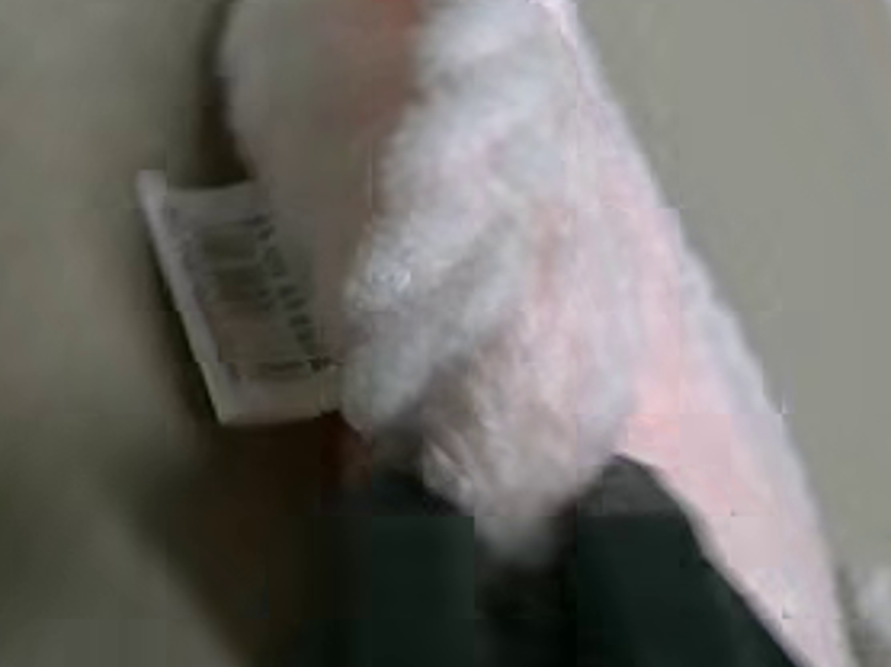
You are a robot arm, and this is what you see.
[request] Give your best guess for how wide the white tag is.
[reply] 11 mm
